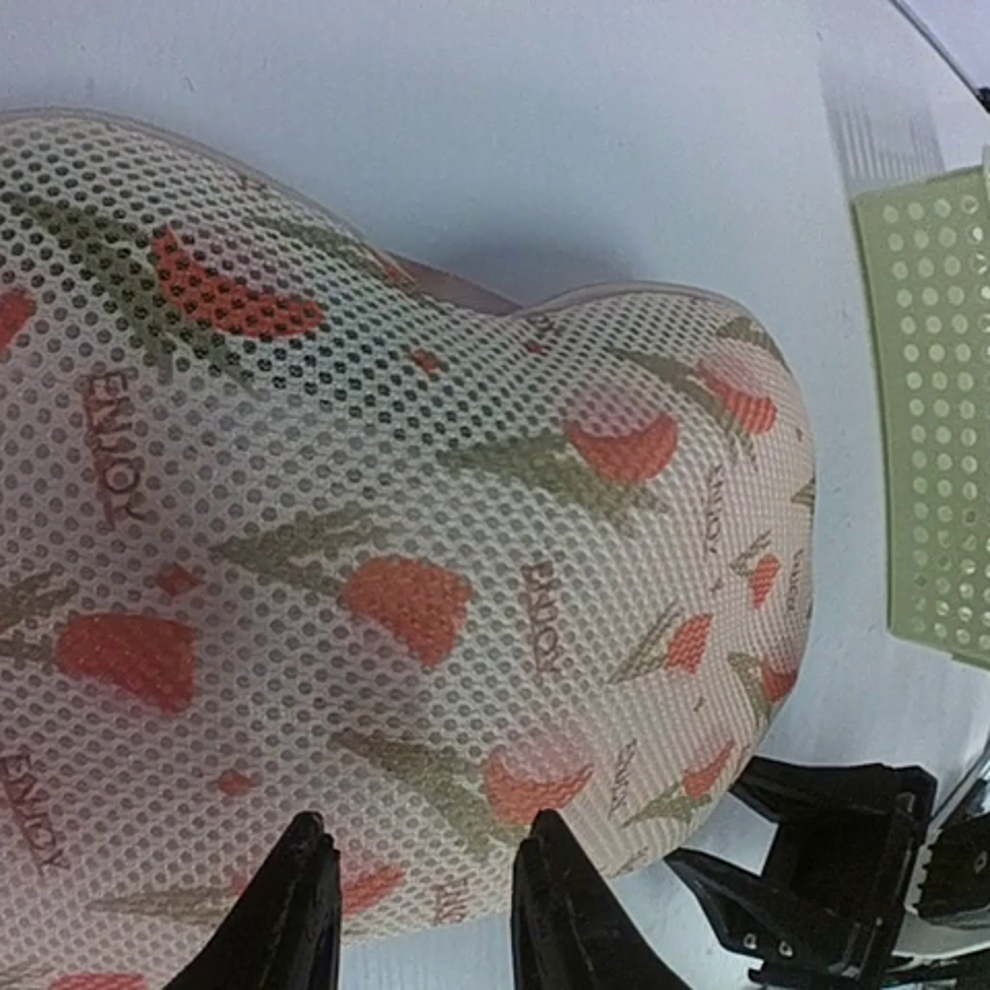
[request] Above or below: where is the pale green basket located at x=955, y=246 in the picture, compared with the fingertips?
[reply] above
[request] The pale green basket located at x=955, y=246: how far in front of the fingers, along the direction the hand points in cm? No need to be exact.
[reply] 23 cm
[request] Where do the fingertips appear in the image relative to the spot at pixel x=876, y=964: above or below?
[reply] above
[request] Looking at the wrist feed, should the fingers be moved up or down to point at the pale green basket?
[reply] up
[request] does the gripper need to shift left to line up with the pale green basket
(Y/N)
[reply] N
